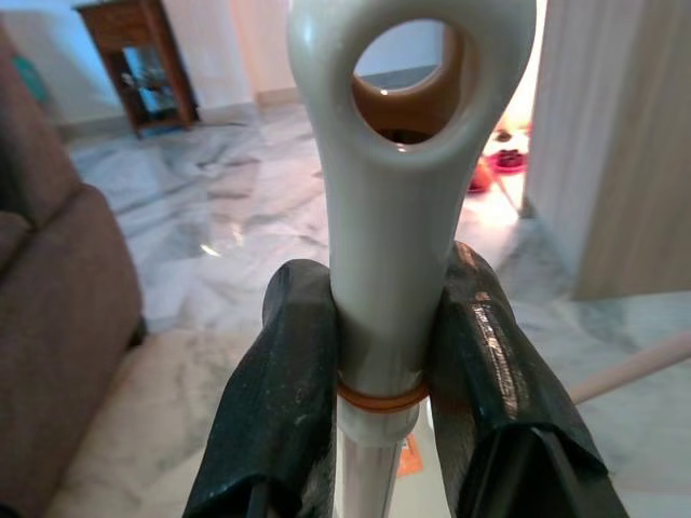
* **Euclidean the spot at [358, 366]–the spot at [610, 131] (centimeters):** 91.1
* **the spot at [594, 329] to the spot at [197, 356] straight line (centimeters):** 93.6
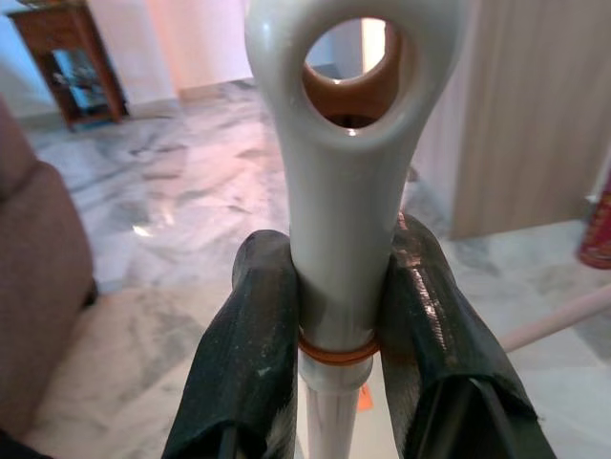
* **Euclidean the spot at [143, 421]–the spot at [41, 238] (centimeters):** 46.8
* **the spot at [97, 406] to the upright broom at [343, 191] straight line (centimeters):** 105.1
